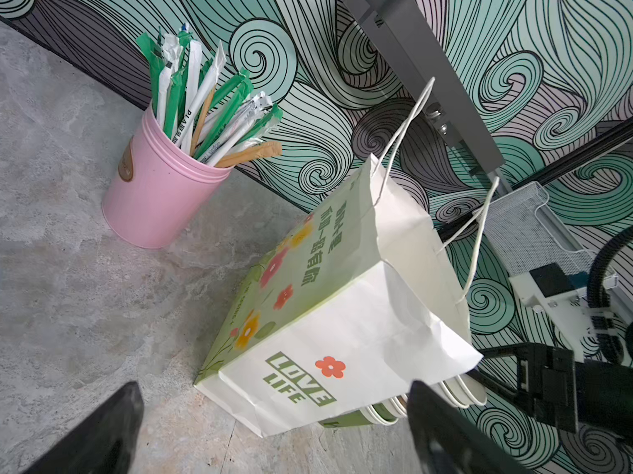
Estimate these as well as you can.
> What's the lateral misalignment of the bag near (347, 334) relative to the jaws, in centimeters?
5.6cm right.
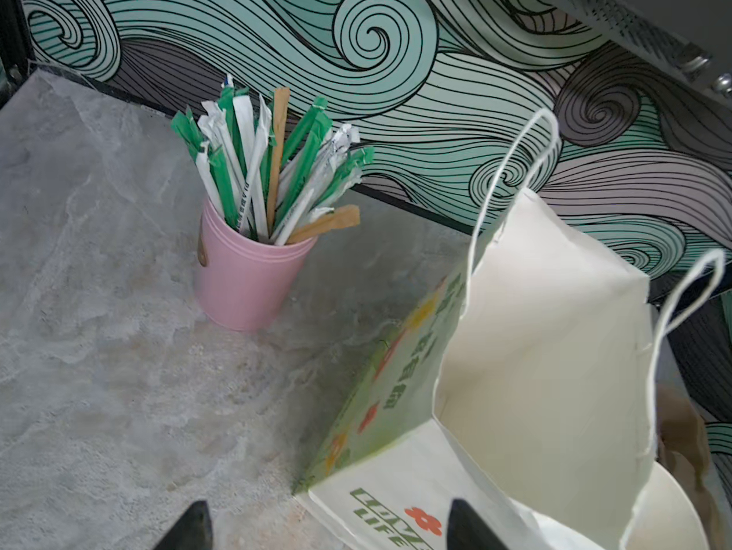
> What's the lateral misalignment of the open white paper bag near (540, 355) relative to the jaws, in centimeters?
18.9cm right.
